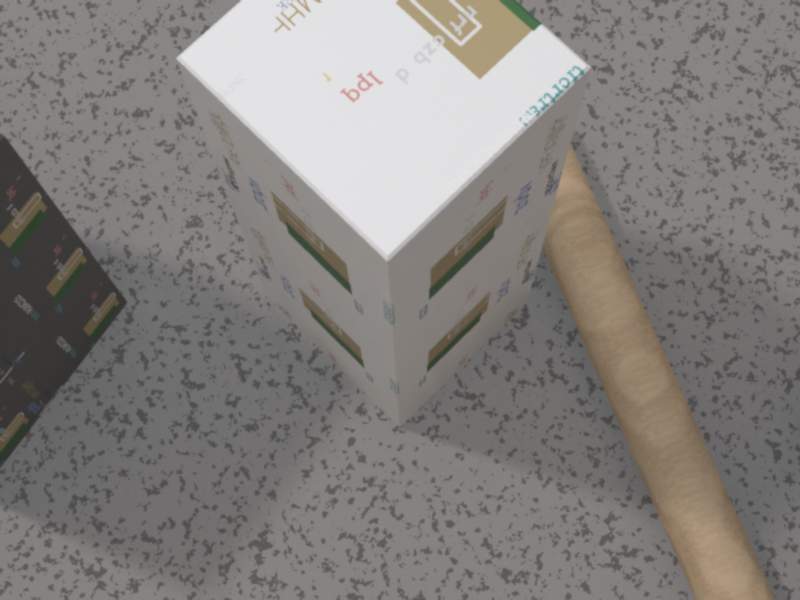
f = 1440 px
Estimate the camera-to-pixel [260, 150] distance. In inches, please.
13.2 in.
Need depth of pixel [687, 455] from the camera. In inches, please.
19.0 in.
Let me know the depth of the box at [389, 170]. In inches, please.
12.7 in.
